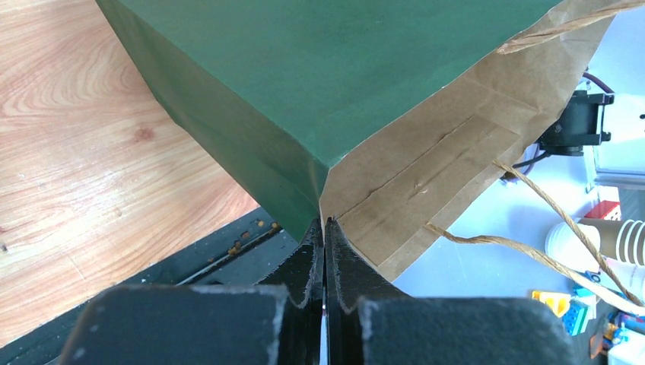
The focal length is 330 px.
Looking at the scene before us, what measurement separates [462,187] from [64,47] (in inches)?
13.28

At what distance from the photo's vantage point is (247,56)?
12.5 centimetres

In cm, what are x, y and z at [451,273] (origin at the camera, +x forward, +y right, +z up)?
(54.5, 20.5, -14.6)

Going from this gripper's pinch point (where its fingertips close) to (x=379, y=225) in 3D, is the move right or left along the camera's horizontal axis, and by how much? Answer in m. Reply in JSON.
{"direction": "right", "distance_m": 0.035}

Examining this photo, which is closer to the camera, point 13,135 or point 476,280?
point 13,135

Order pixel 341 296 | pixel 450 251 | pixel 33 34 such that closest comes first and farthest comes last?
1. pixel 341 296
2. pixel 33 34
3. pixel 450 251

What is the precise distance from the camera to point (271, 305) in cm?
3.3

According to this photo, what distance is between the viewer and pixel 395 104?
4.15 inches

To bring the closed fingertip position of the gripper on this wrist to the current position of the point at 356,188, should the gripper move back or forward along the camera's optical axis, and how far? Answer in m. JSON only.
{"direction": "forward", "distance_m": 0.085}

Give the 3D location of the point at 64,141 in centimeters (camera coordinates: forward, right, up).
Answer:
(27.5, -22.4, 3.7)

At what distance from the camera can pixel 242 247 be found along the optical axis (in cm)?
37.6

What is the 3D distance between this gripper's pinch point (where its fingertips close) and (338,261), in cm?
5.7

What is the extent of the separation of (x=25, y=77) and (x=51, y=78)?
0.052 ft

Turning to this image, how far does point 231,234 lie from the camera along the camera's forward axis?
37.4 cm

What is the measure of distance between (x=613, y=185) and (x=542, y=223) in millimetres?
240

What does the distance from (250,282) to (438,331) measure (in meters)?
0.367

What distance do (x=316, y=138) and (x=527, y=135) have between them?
0.244m

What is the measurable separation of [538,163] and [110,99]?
0.690 metres

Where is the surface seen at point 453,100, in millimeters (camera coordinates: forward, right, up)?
(286, 109, 74)

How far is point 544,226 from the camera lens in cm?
67.1

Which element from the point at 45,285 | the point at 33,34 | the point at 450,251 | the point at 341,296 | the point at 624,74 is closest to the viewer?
the point at 341,296

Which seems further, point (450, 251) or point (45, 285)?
point (450, 251)

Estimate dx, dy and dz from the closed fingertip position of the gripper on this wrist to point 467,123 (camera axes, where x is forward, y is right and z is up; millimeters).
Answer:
(133, 121, 71)

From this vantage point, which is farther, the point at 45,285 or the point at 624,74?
the point at 624,74

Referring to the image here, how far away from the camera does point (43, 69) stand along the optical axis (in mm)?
264

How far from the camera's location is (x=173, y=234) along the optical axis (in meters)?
0.327

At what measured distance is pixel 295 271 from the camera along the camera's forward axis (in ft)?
0.280
